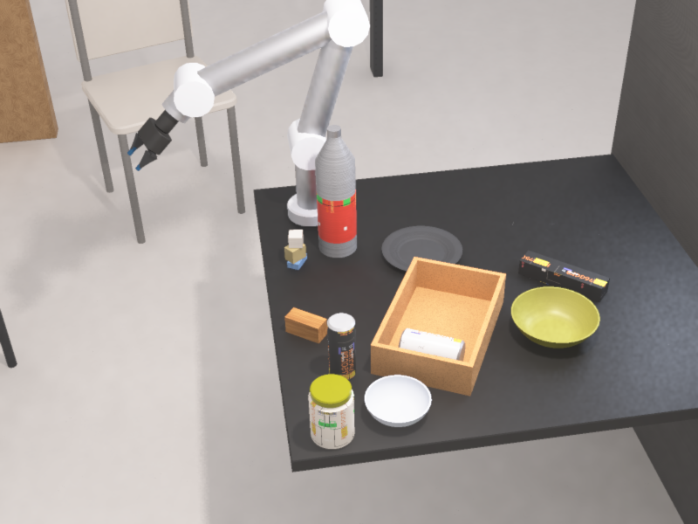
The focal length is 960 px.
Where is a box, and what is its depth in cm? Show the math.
Pixel: (564, 275)
Opposite edges: (520, 260), (606, 291)
Size in pixels = √((606 - 520)² + (291 - 260)²) = 91 px
Real size ≈ 19.7 cm
Distance = focal length · real size / size in pixels = 960 · 19.7 / 91 = 207.8 cm
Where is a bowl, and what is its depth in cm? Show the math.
Pixel: (555, 316)
Opposite edges: (511, 308), (597, 326)
Size in pixels = √((597 - 511)² + (326 - 308)²) = 88 px
Real size ≈ 17.5 cm
Distance = focal length · real size / size in pixels = 960 · 17.5 / 88 = 190.9 cm
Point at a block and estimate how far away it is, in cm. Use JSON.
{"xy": [295, 253], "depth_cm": 213.9}
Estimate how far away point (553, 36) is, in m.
4.689
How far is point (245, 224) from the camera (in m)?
3.437
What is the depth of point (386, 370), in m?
1.866
